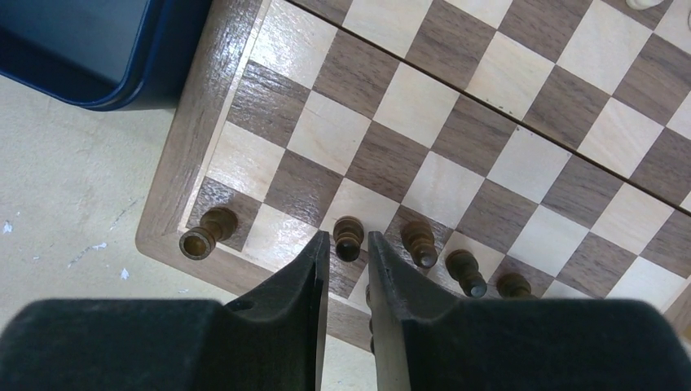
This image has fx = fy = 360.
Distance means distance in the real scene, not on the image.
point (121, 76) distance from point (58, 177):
7.3 cm.
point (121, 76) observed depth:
18.0 cm.
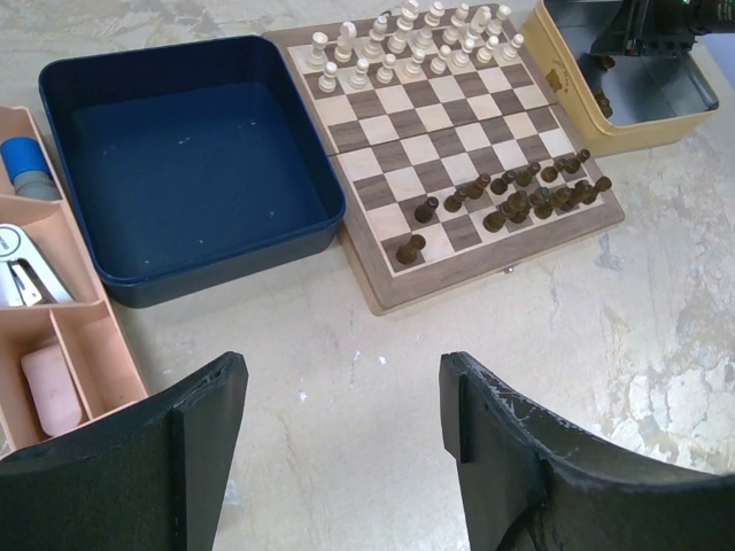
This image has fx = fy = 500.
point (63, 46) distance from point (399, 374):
40.7 cm.
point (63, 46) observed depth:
43.3 cm.
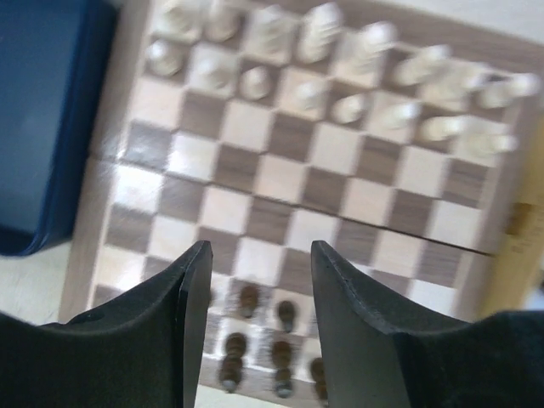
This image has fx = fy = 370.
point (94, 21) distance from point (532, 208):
30.3 cm.
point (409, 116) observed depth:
22.2 cm.
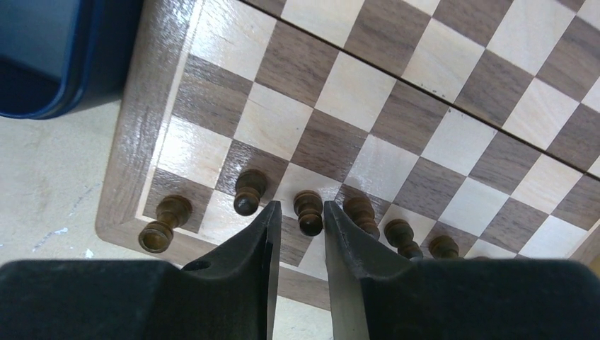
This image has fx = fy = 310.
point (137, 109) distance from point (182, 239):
7.4 cm.
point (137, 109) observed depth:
14.4 cm.
